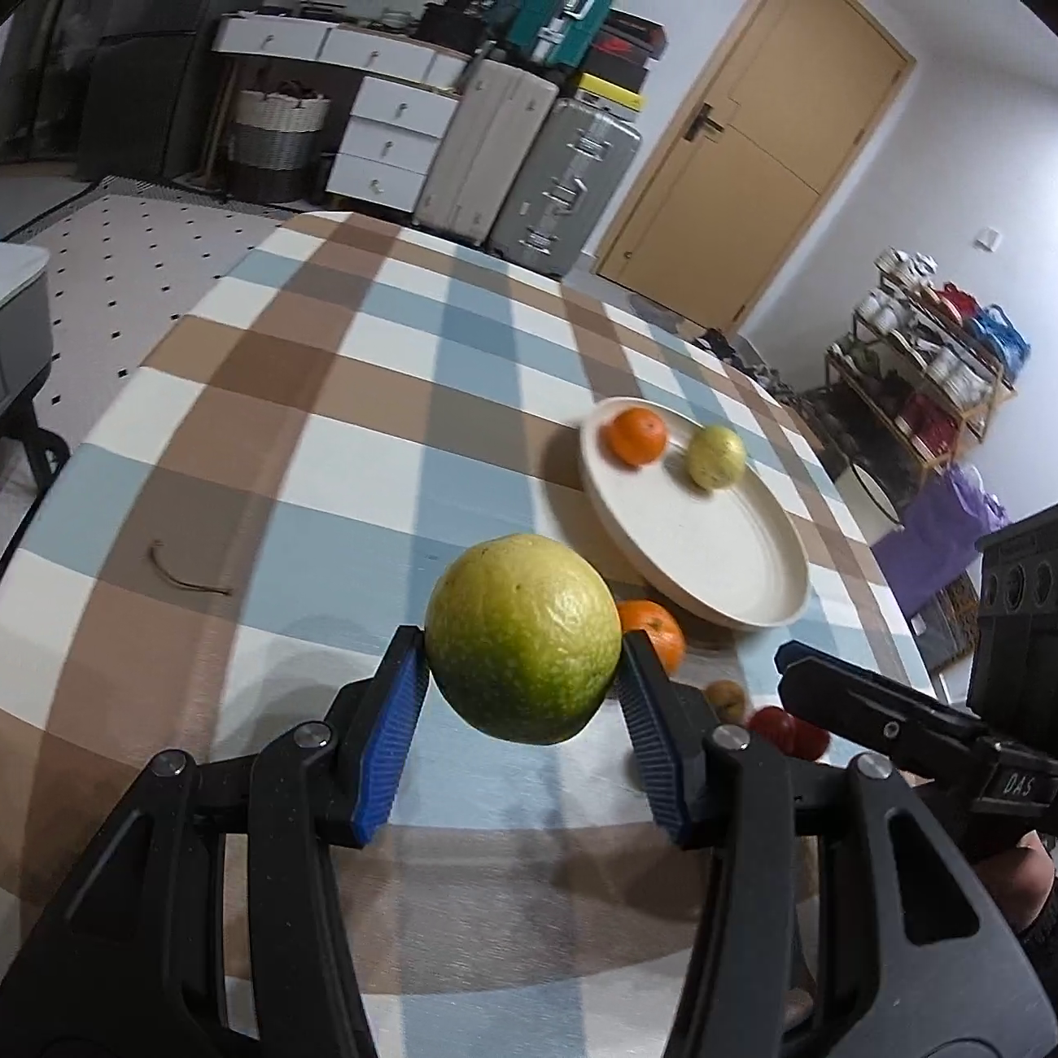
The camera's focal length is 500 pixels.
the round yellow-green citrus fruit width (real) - 4.5 cm
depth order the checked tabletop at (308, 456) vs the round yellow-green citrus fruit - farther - the checked tabletop
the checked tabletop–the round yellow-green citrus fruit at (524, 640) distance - 19.9 cm
